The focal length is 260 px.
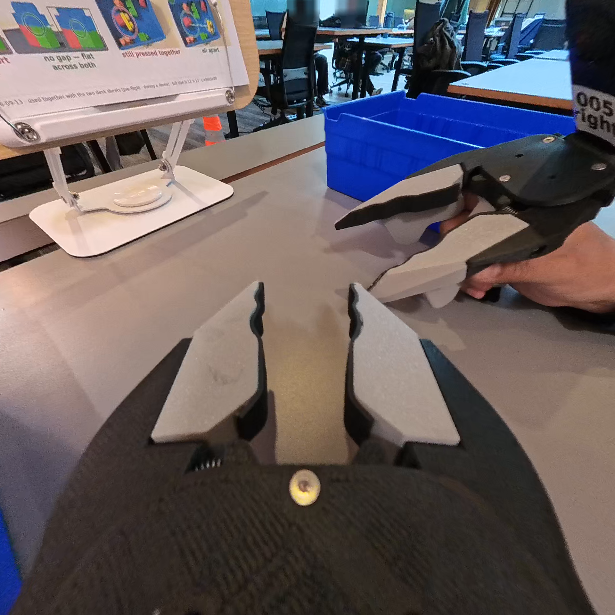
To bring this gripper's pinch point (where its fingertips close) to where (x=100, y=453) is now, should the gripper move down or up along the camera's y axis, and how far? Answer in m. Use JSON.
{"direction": "down", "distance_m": 0.048}

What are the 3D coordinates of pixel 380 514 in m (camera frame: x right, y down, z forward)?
(0.013, 0.037, 0.046)

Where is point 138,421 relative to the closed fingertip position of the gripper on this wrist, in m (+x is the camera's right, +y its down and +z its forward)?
(-0.043, 0.043, -0.087)

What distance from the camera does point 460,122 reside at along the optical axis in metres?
0.404

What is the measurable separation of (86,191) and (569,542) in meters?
0.596

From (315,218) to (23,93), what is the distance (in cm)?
27.3

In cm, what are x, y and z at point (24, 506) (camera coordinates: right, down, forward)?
(-15.4, 10.8, 14.0)

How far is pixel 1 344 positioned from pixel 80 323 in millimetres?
55

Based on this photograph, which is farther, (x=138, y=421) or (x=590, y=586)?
(x=590, y=586)

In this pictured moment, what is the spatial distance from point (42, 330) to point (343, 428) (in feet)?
0.852

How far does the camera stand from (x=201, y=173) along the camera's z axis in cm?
44.3

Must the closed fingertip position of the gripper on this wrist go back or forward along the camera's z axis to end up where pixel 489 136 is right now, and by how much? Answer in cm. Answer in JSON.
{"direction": "forward", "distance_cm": 23.6}

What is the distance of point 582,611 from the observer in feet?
0.129

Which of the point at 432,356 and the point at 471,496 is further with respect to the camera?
the point at 432,356

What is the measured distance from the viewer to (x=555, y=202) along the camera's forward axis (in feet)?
0.471

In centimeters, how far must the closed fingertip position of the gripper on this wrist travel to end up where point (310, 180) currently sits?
34.2

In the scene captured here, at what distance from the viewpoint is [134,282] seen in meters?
0.259

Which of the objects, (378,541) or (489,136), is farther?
(489,136)

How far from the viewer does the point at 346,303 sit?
0.247 m

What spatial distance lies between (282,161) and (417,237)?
0.358 m

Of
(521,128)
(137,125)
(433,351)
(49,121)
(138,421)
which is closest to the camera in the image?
(138,421)

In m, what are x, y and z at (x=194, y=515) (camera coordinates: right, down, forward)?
(-0.020, 0.037, 0.046)

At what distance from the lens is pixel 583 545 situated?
5.31 inches

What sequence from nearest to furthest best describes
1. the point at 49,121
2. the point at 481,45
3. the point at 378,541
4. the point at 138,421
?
the point at 378,541 → the point at 138,421 → the point at 49,121 → the point at 481,45

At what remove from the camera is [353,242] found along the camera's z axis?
0.315m

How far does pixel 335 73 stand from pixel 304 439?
6.194 meters

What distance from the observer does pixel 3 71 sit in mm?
176
